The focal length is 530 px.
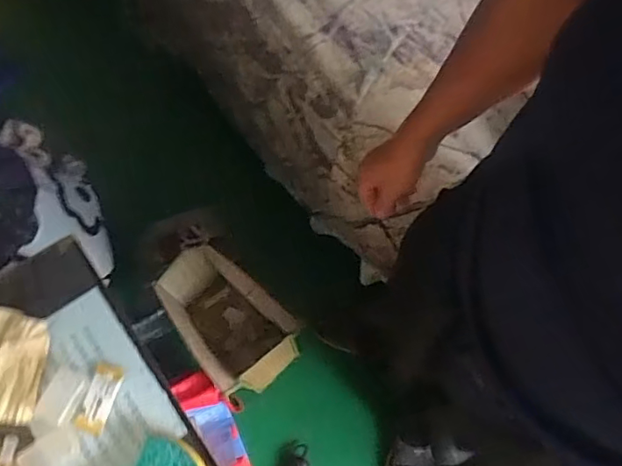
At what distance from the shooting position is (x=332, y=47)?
3.223ft

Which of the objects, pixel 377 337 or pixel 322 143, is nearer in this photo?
pixel 322 143

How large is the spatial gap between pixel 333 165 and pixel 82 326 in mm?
572

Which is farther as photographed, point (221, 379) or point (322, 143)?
point (221, 379)

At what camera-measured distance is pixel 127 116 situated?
185.0 cm

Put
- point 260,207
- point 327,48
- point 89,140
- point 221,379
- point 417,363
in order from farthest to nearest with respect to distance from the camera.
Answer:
point 89,140, point 260,207, point 417,363, point 221,379, point 327,48

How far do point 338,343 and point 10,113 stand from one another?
1222mm

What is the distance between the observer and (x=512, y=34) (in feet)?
1.531

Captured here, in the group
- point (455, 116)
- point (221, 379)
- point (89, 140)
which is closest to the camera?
point (455, 116)

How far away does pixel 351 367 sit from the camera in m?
1.385

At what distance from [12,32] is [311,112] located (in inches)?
39.81

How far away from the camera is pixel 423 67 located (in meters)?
0.940

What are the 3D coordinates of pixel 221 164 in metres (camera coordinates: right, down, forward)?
(-0.362, -0.278, 2.129)

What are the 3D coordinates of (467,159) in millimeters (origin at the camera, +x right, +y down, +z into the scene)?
(254, -120, 886)

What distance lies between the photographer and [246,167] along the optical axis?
2.192 metres

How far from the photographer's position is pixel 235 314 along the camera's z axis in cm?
143.8

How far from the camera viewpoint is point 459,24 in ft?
3.232

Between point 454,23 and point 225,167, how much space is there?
4.313 ft

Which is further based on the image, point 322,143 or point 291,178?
point 291,178

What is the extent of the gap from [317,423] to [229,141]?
116.7 cm

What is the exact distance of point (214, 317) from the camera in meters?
1.426

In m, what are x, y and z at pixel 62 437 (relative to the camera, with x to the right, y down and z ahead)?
(-0.273, 0.226, 0.569)

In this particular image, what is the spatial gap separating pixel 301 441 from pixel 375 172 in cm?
90.1
